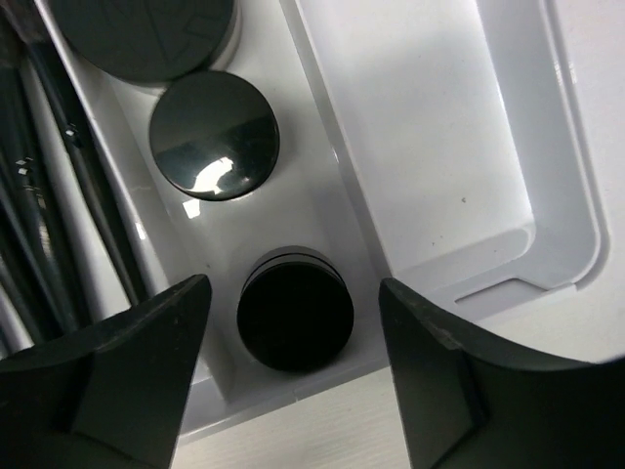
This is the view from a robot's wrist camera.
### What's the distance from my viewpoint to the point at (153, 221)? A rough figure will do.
153 mm.

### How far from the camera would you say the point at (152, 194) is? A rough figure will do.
158 mm.

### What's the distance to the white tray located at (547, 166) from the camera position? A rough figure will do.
160 mm.

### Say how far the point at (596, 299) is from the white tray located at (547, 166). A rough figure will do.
85 mm.

